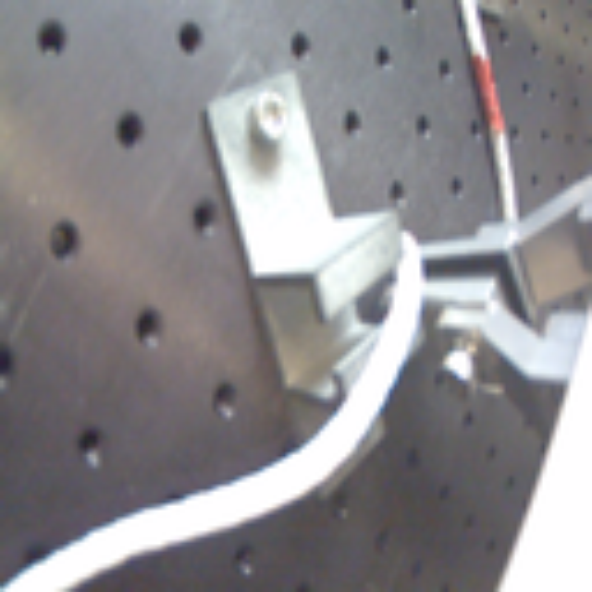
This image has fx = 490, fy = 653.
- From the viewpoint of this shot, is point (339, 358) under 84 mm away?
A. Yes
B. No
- B. No
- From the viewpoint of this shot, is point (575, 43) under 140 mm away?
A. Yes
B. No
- B. No
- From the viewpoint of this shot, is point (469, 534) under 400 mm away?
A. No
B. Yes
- B. Yes
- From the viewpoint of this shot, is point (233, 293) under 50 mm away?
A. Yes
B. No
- B. No
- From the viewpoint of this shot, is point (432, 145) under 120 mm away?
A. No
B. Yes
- A. No
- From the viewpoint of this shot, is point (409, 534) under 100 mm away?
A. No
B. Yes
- A. No
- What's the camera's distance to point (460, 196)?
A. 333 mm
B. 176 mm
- B. 176 mm
